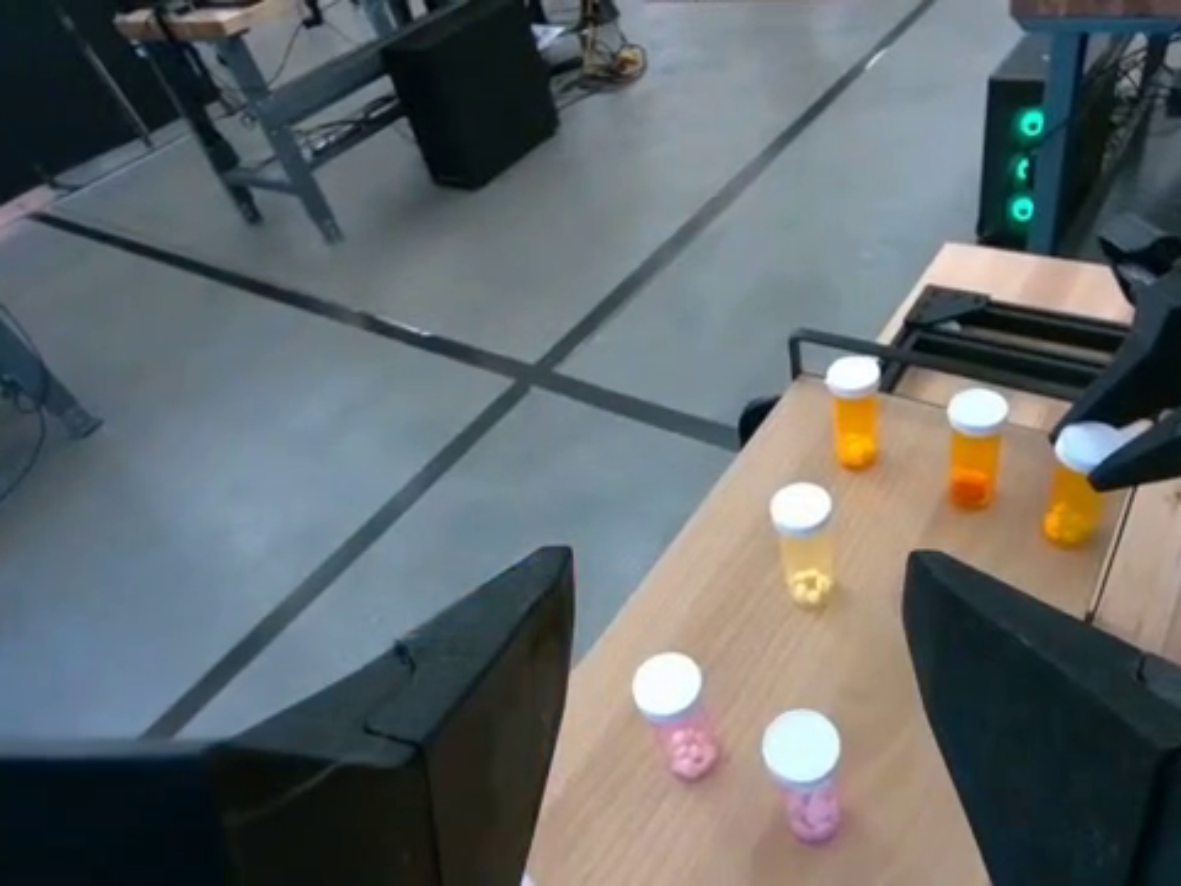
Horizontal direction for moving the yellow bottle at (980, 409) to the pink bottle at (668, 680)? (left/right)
Left.

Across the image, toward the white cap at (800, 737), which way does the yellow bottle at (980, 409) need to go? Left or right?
Left.

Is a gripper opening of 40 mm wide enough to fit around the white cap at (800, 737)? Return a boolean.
True

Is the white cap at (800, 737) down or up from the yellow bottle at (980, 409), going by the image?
Down.

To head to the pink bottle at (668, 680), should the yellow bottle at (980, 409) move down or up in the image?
Down.

